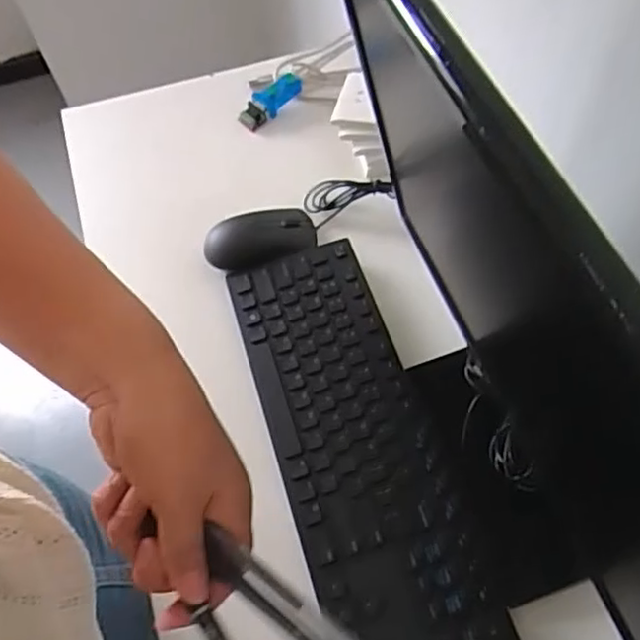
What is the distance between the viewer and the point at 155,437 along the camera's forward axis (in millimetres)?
318

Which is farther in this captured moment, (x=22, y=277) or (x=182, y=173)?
(x=182, y=173)

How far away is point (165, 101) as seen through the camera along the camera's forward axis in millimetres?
822

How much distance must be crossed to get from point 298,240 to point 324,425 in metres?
0.199

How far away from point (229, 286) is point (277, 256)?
0.055 metres

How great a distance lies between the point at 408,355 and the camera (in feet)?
2.092

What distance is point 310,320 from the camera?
59.9 centimetres

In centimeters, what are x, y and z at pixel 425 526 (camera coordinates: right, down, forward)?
(8.0, 15.6, 49.0)

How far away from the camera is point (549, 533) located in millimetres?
472

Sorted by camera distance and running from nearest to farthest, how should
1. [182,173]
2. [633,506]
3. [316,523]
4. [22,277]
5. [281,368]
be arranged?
[22,277] < [633,506] < [316,523] < [281,368] < [182,173]

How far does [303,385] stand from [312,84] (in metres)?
0.409

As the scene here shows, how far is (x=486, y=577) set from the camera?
0.467 metres

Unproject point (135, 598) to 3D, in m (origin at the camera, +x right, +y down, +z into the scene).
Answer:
(-0.147, 0.222, 0.518)

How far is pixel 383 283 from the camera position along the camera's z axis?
0.655 metres

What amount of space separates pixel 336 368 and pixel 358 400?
0.121 ft

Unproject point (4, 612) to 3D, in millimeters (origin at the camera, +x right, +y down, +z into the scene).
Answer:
(-153, 142, 316)

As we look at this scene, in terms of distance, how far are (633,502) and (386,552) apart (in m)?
0.181

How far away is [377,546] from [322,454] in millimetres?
86

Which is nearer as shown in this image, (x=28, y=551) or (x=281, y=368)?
(x=28, y=551)

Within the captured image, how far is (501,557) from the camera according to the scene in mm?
471

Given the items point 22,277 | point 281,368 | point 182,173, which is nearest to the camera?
point 22,277

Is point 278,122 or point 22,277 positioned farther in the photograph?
point 278,122

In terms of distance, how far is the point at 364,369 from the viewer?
56.5 centimetres
